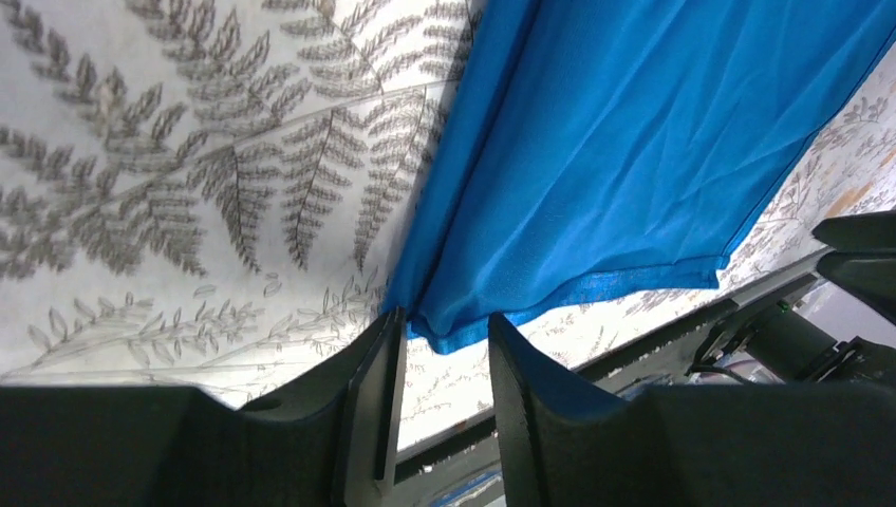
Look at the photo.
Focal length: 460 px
[request] In the direction the gripper is pointing, how far off is the blue cloth at <642, 111>, in meters?
[reply] 0.062 m.
[request] What is the lateral distance, with direction, from the gripper tips to the blue cloth at <642, 111>, in meters?
[reply] Right: 0.071 m.
